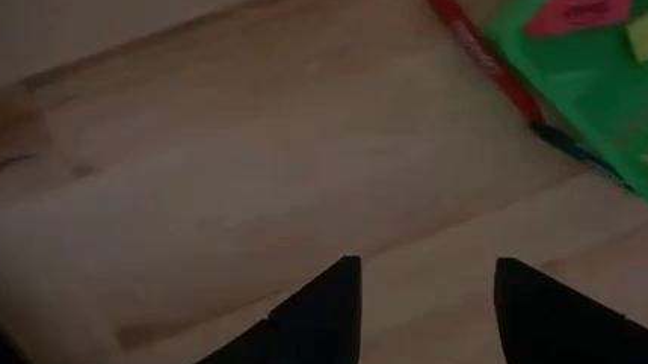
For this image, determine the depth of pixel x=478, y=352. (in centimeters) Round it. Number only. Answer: 29
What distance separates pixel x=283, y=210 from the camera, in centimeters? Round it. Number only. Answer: 25
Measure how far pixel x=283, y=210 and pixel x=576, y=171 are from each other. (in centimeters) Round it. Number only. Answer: 16
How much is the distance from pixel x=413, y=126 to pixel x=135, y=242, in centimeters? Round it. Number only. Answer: 15
